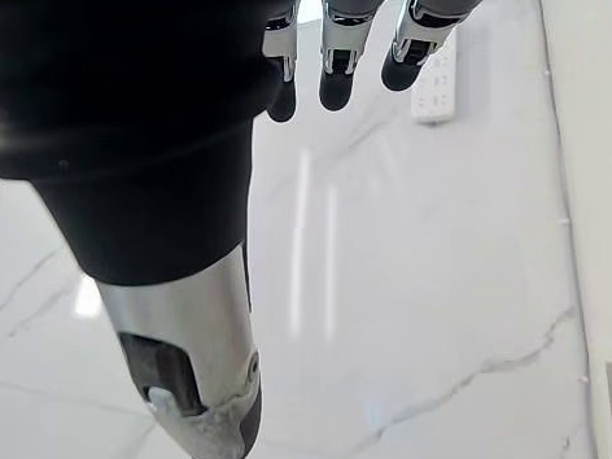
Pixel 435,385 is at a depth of 620 mm.
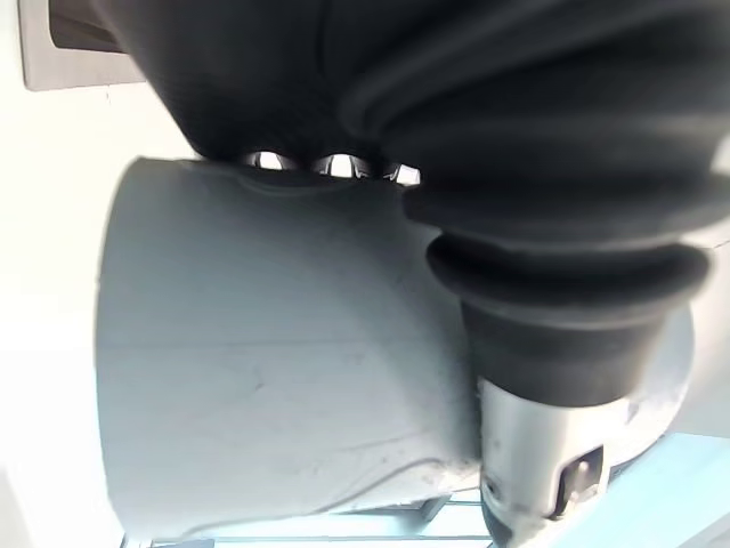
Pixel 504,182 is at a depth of 52 mm.
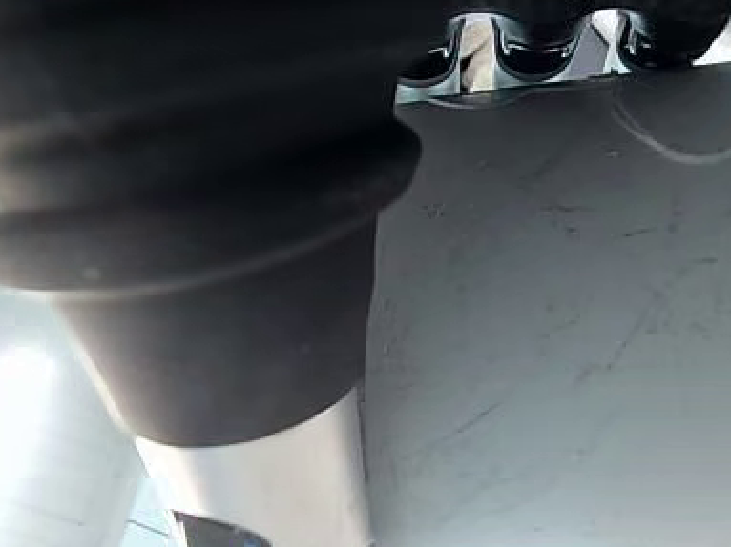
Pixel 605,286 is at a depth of 83 mm.
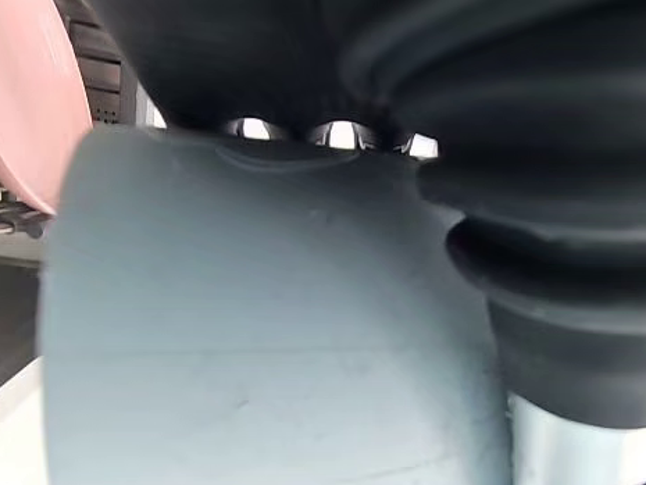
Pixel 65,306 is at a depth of 72 mm.
